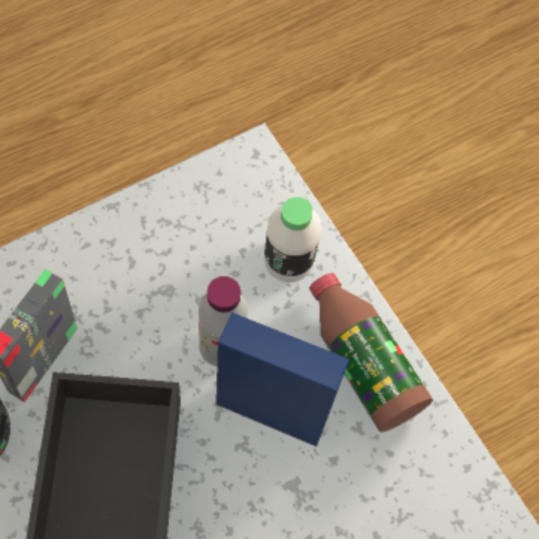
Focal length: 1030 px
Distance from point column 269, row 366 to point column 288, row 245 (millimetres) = 177
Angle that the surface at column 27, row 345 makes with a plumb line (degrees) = 0
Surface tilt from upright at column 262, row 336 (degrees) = 90
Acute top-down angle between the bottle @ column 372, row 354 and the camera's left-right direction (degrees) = 61
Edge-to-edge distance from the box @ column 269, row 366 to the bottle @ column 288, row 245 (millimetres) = 118
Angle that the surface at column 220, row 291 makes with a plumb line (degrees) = 90
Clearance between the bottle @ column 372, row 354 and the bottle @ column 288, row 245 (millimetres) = 21
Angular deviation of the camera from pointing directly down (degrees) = 25
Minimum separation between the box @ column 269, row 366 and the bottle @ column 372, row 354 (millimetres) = 30
